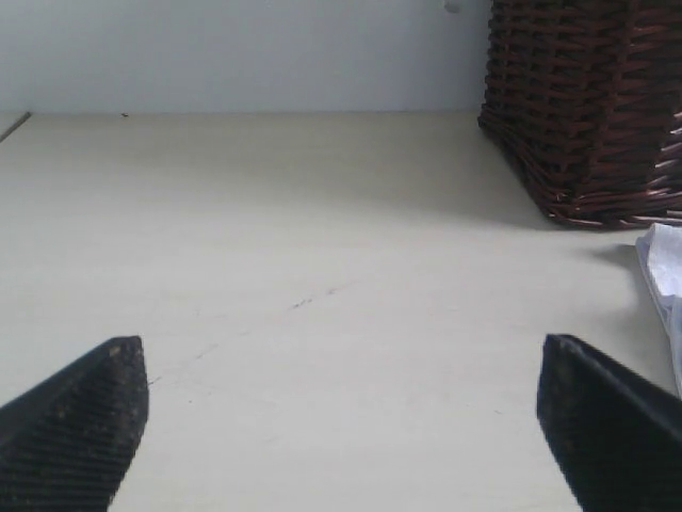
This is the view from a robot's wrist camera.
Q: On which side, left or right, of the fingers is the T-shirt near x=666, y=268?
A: Right
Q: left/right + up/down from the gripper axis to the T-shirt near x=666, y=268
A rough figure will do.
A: Right 25 cm; down 9 cm
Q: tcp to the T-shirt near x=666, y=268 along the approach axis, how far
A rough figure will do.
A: Approximately 27 cm
